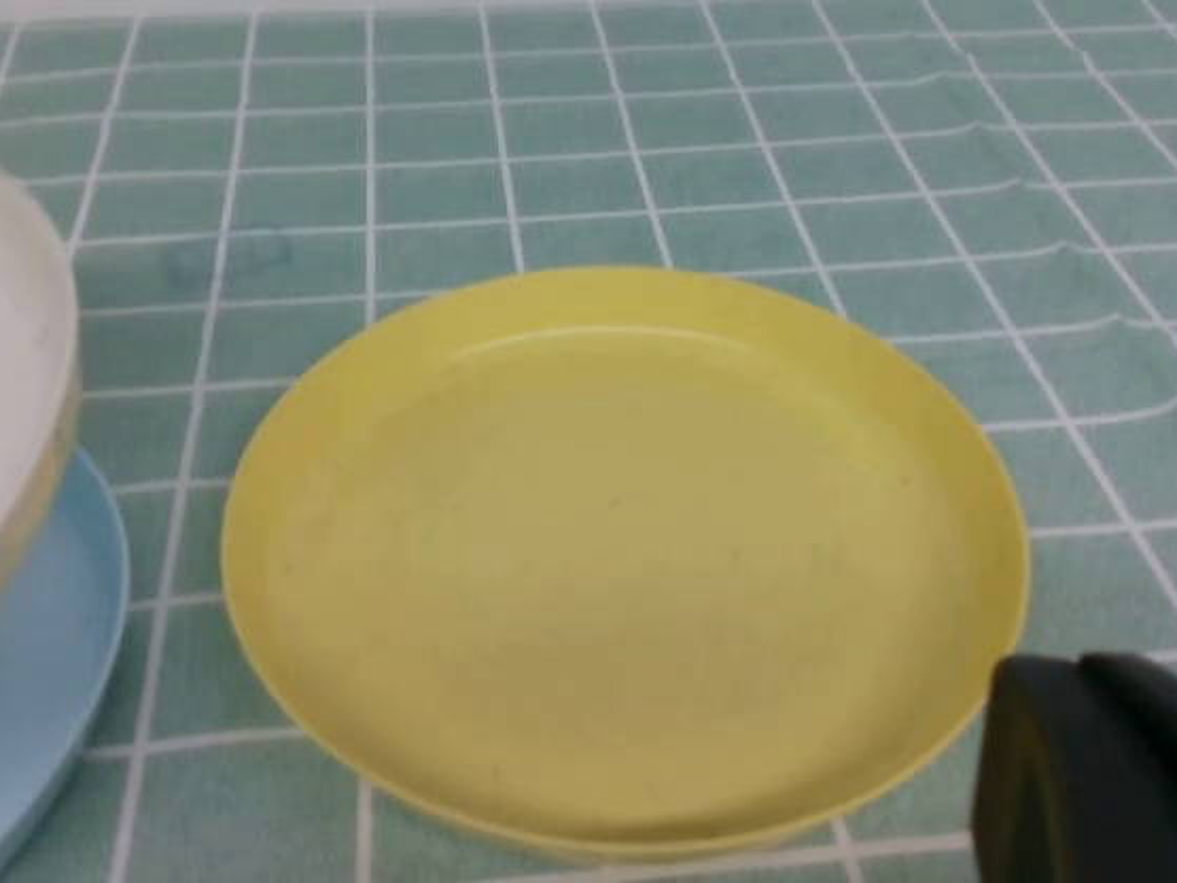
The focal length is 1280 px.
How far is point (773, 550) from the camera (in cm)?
32.0
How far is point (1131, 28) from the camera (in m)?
0.525
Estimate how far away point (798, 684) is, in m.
0.291
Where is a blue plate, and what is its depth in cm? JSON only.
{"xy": [3, 690], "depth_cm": 28.9}
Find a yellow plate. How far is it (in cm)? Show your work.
Location: (616, 546)
Edge pixels: (221, 563), (1029, 563)
Apparent size = 1029 - 221 = 808 px
Real size ≈ 18.6 cm
Depth = focal length * real size / apparent size = 1280 * 18.6 / 808 = 29.5 cm
